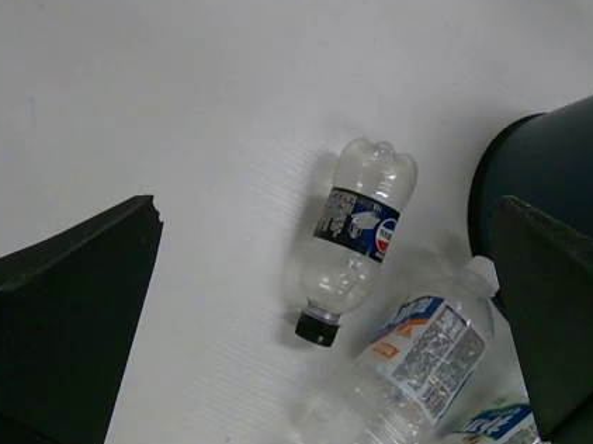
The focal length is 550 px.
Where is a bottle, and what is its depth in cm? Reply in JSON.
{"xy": [375, 177], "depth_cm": 41.0}
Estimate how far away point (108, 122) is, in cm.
40.6
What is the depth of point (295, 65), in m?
0.47
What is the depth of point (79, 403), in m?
0.11
